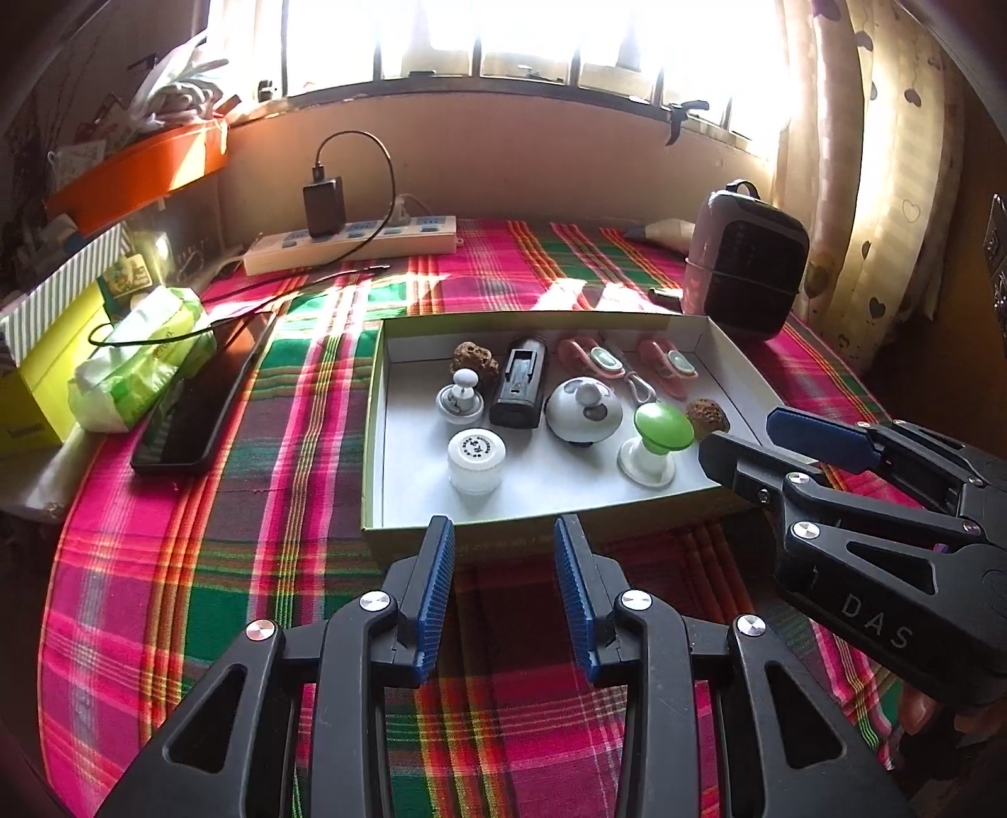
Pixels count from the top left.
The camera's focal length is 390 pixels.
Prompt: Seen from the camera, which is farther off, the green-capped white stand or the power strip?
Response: The power strip

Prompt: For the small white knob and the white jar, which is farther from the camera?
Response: The small white knob

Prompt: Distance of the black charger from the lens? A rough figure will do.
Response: 21 cm

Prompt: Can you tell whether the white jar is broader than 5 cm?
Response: No

